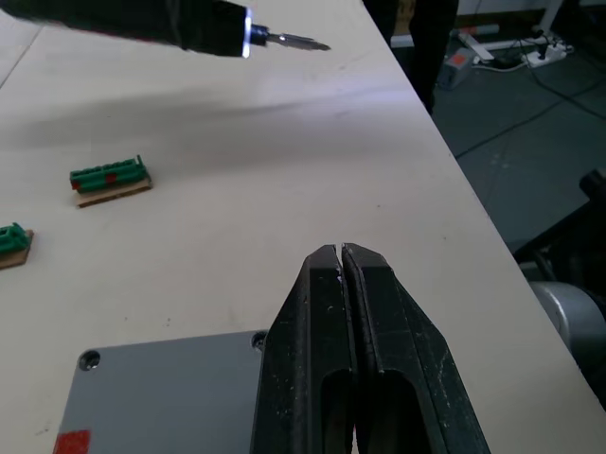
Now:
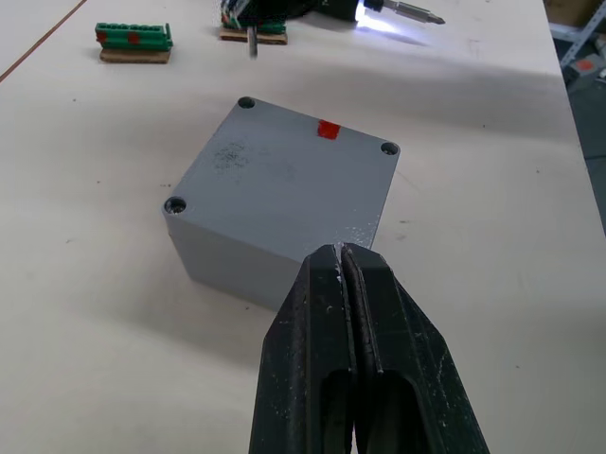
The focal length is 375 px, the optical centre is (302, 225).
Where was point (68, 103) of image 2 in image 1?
out of view
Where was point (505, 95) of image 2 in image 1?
[385, 161]
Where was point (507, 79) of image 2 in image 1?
[383, 143]
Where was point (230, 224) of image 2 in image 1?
out of view
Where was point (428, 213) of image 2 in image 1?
hidden
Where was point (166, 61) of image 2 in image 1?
[23, 257]
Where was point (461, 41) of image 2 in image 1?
[328, 117]
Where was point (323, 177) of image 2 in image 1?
[198, 406]
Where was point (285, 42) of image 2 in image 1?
[151, 185]
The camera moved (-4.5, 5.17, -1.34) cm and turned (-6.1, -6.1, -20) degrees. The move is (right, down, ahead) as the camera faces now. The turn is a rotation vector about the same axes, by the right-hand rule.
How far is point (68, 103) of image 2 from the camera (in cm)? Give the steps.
Match in image 1: out of view, so can't triangulate
Depth ≈ 22.5 cm
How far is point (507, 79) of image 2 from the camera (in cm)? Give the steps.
Match in image 1: (383, 143)
Lens distortion: small
Without the rotation = (383, 143) rotated by (6.1, 6.1, 20) degrees = (460, 140)
Shift in y = 140 - 79 = 61 px
Pixels from centre = 140 - 225 = -85 px
Depth = (focal length · move down - pixels from centre · move ahead) / shift = (375 · 5.17 - (-85) · (-1.34)) / 61 = (1938.75 - 113.9) / 61 = 1824.85 / 61 = 29.9 cm
